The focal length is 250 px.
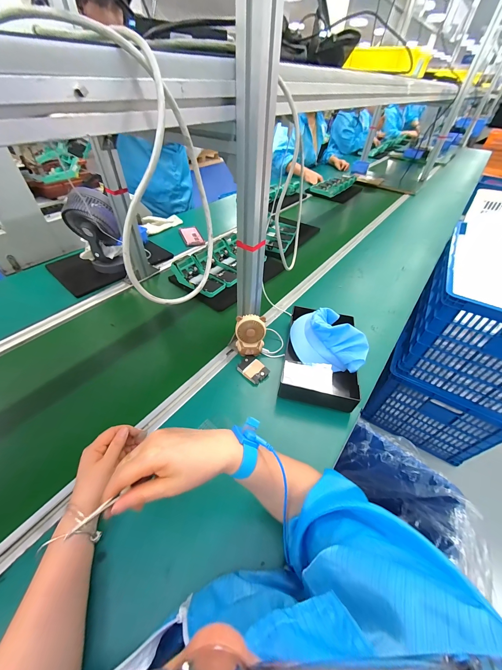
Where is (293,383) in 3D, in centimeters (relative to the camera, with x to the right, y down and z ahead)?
(9.7, 10.9, 57.3)

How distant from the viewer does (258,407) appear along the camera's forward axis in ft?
1.843

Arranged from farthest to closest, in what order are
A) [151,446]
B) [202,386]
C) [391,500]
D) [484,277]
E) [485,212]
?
[485,212] → [484,277] → [391,500] → [202,386] → [151,446]

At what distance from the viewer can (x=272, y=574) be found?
14.02 inches

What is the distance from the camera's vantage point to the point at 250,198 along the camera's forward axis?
1.411ft

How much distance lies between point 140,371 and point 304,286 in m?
0.590

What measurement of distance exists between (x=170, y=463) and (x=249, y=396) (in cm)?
33.1

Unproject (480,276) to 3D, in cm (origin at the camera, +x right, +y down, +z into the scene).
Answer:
(111.8, -28.5, 123.3)

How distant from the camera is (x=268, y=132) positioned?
37.8 centimetres

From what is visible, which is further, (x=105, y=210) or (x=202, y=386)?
(x=105, y=210)

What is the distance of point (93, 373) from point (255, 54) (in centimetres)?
64.9

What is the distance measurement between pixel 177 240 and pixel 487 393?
1.437 meters

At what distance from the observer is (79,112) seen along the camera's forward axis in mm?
242

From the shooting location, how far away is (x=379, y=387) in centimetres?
125.3

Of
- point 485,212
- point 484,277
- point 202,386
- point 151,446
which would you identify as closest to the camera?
point 151,446

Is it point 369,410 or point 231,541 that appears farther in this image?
point 369,410

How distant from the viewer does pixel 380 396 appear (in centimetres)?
128.8

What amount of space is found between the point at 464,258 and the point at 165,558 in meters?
1.723

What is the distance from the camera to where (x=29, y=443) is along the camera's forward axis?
0.509 meters

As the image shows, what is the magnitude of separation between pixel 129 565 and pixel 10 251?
3.745 feet

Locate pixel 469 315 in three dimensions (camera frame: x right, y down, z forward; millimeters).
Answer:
(718, -64, 830)

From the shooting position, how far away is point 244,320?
1.909 ft

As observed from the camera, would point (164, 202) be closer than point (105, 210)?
No
